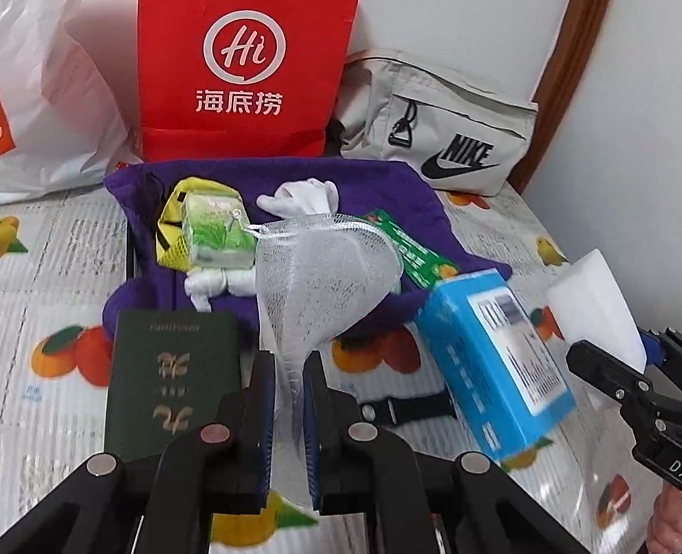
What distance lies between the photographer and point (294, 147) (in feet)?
1.399

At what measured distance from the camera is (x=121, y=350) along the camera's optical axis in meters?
0.181

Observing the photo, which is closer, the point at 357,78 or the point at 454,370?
the point at 454,370

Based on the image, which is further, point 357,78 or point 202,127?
point 357,78

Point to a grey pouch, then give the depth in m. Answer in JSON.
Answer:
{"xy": [440, 123], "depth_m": 0.446}

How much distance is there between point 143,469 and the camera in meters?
0.061

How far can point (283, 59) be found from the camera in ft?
1.102

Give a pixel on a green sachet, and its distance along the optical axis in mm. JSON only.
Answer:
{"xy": [410, 254], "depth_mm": 390}

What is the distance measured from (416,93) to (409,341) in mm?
308

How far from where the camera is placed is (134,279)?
245mm

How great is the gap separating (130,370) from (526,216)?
62.8 centimetres

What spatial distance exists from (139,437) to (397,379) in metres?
0.209

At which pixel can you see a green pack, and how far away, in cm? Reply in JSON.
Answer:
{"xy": [214, 230], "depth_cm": 27.0}

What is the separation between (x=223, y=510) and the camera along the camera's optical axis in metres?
0.060

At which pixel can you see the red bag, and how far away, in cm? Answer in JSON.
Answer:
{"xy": [244, 52], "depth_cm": 31.7}

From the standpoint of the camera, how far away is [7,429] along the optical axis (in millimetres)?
160

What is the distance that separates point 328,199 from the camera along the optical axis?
1.170ft

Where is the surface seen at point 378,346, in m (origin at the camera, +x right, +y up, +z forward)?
(0.034, -0.060, 0.315)

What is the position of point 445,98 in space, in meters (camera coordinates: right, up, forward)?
(0.147, 0.234, 0.434)

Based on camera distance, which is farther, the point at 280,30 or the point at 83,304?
the point at 280,30

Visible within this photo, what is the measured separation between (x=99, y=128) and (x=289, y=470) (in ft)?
1.228

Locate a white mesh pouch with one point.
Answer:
(327,272)

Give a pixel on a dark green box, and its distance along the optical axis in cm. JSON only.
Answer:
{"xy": [166, 379], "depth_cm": 17.9}
